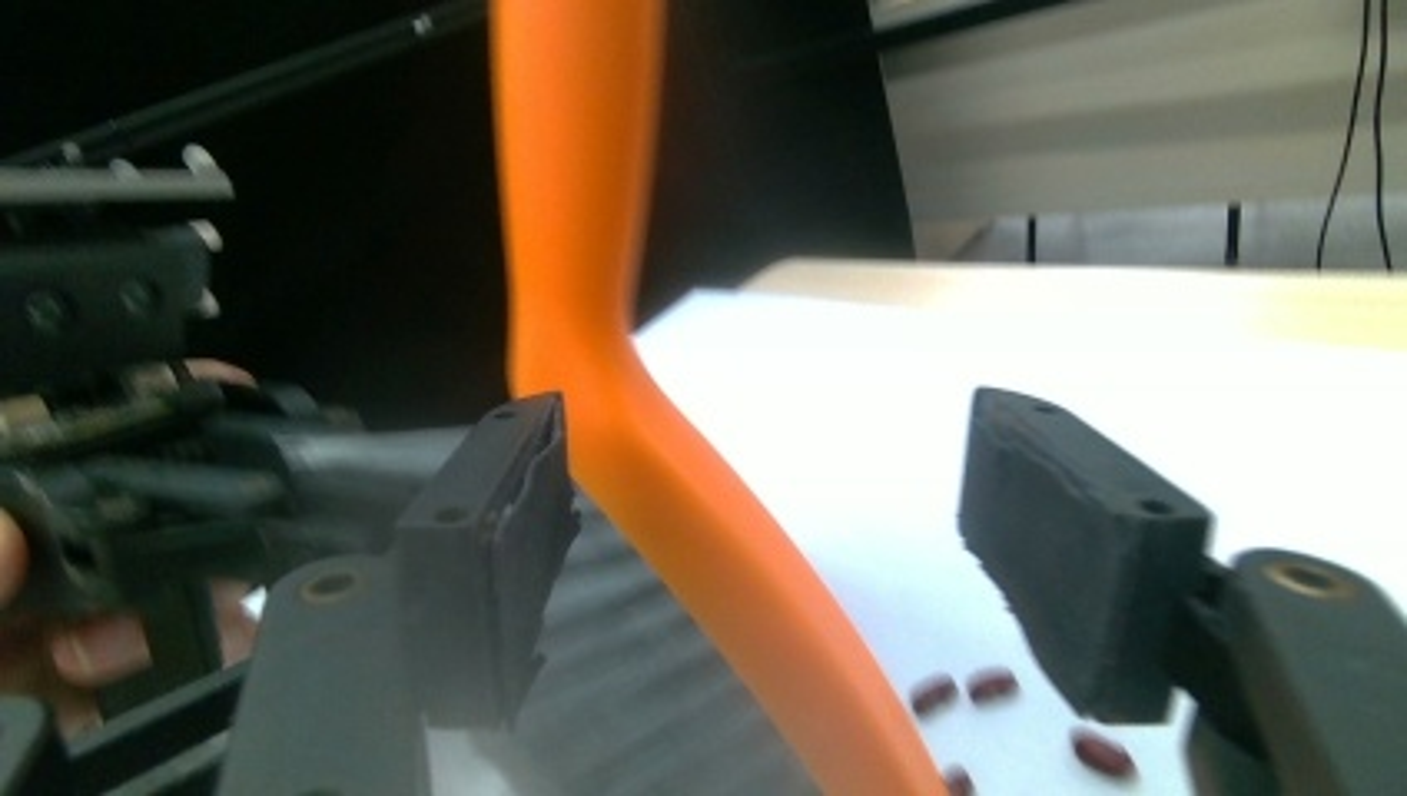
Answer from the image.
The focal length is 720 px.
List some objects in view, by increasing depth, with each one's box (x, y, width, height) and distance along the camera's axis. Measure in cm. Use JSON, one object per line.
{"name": "red bean", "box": [1072, 726, 63, 53], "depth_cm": 20.2}
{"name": "red bean", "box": [966, 667, 53, 36], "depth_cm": 23.2}
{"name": "red bean", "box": [909, 673, 50, 43], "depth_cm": 23.7}
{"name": "black panel", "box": [0, 0, 913, 428], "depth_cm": 100.8}

